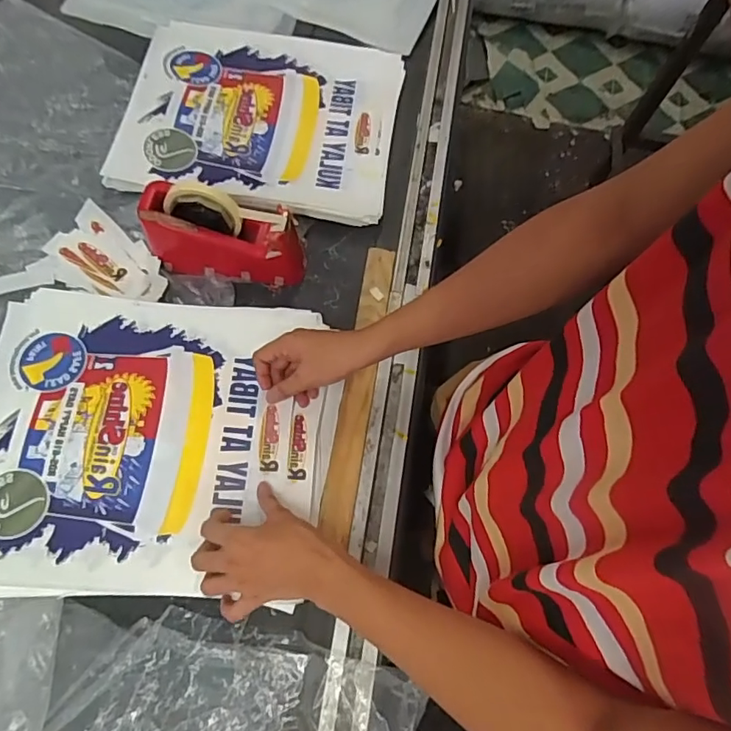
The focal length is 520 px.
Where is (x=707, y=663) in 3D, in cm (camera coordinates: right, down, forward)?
(17.6, 15.3, 26.4)

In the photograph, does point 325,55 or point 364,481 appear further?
point 325,55

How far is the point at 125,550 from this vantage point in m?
0.553

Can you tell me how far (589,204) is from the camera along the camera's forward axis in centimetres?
45.9

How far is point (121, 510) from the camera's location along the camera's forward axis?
569mm

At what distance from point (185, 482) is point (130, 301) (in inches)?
9.52

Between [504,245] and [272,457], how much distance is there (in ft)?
1.134

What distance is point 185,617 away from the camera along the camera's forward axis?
0.547 metres

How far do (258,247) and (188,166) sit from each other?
0.204 metres

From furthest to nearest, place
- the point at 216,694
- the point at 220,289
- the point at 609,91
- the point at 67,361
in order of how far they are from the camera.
the point at 609,91, the point at 220,289, the point at 67,361, the point at 216,694

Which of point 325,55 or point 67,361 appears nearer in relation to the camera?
point 67,361

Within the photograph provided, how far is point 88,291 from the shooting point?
0.682 metres

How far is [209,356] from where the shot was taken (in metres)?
0.644

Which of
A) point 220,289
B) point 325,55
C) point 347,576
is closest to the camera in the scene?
point 347,576

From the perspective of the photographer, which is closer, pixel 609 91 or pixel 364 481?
pixel 364 481

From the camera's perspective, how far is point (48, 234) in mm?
721

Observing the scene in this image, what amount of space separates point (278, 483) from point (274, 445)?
0.154 feet

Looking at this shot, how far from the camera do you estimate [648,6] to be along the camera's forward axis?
173.0cm

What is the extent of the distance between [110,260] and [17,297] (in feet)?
0.418

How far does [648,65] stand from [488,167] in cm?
74.5

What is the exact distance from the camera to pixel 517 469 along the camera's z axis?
44.4cm

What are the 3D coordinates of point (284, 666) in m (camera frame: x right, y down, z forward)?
(-0.088, 0.325, 0.550)

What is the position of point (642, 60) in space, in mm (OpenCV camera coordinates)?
(988, -1088, 1876)
